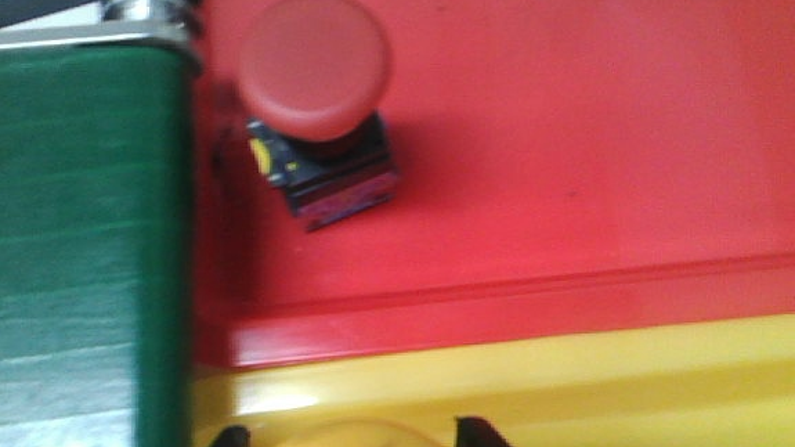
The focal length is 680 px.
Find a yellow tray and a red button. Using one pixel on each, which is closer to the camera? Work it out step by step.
Yellow tray: pixel (661, 426), depth ~ 21.8 cm
Red button: pixel (314, 69), depth ~ 16.7 cm
Compare the depths: 16.7 < 21.8
Closer to the camera: red button
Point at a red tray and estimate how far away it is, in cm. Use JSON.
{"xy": [593, 126], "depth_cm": 24.6}
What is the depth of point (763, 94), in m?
0.25
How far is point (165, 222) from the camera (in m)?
0.17
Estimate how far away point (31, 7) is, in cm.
18.7
